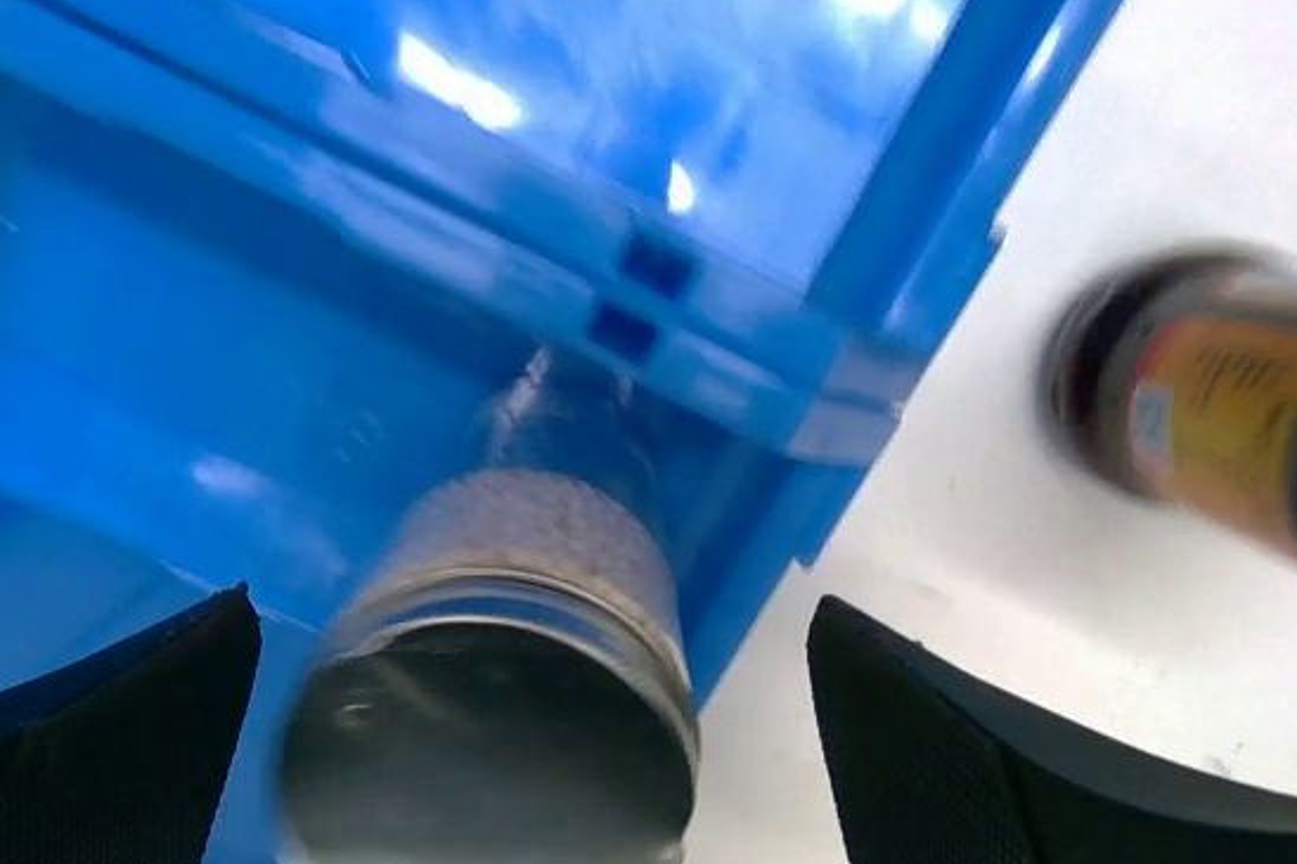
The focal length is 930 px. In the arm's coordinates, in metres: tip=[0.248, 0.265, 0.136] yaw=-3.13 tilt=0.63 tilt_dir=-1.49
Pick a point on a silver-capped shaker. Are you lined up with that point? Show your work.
Silver-capped shaker: at (491, 784)
Going straight down, the gripper lands at: (529, 616)
Error right in the picture ≈ -0.001 m
Error up in the picture ≈ -0.010 m
Picture right, in the arm's axes = (cos(yaw), sin(yaw)) = (cos(-3.13), sin(-3.13)) = (-1.000, -0.012)
Picture up, in the arm's axes = (-sin(yaw), cos(yaw)) = (0.012, -1.000)
Move = error right · picture right + error up · picture up = -0.001 · (-1.000, -0.012) + (-0.010) · (0.012, -1.000) = (0.001, 0.010) m
Target = tip + move = (0.248, 0.265) + (0.001, 0.010) = (0.249, 0.275) m
Length of the move = √(0.001² + 0.010²) = 0.010 m
Lined up (within 0.02 m)? 0.010 < 0.02, so yes
